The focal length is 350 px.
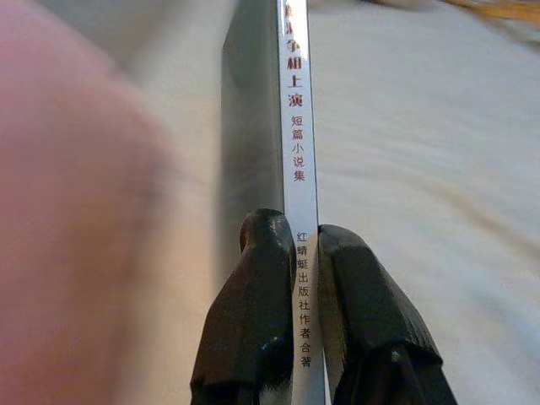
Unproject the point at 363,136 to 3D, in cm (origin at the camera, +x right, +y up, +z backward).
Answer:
(11.3, 8.4, -43.1)

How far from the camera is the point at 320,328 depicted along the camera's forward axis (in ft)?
0.293

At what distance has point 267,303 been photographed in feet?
0.207

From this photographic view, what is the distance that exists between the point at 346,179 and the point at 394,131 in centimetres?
13.6

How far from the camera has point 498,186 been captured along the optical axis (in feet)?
1.239

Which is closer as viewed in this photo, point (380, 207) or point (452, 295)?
point (452, 295)

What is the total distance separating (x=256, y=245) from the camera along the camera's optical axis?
0.079 meters

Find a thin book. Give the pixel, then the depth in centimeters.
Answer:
(291, 126), 9.7 centimeters

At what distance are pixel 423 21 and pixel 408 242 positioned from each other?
0.753 m

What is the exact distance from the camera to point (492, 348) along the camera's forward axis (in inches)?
9.32

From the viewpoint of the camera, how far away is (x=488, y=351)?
23.5 cm

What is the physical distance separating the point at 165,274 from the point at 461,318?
0.722ft

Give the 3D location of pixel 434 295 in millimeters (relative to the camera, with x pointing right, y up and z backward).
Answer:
(124, -71, -265)

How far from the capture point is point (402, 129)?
452 mm

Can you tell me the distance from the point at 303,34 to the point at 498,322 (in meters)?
0.258

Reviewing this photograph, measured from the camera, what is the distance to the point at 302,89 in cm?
9.8

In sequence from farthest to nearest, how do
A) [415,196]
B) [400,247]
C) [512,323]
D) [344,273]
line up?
[415,196] → [400,247] → [512,323] → [344,273]

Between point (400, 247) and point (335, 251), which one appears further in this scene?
point (400, 247)
